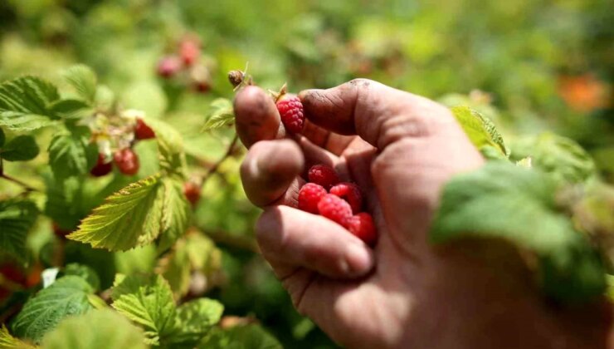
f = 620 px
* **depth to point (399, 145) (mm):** 275
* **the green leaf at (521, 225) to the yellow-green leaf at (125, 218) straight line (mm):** 185
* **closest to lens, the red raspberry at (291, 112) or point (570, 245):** point (570, 245)
